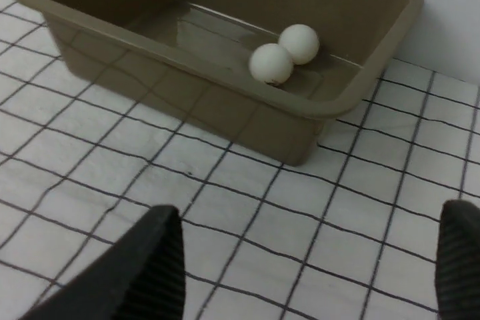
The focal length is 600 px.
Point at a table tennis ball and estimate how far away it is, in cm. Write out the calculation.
Position in the image: (298, 39)
Endpoints: (288, 27), (313, 58)
Size in pixels = √((313 - 288)² + (58 - 27)²) = 40 px
Actual size ≈ 3.9 cm
Depth = focal length × actual size / size in pixels = 600 × 3.9 / 40 = 58.5 cm
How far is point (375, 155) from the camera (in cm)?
52.2
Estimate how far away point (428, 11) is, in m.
0.599
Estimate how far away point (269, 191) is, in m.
0.473
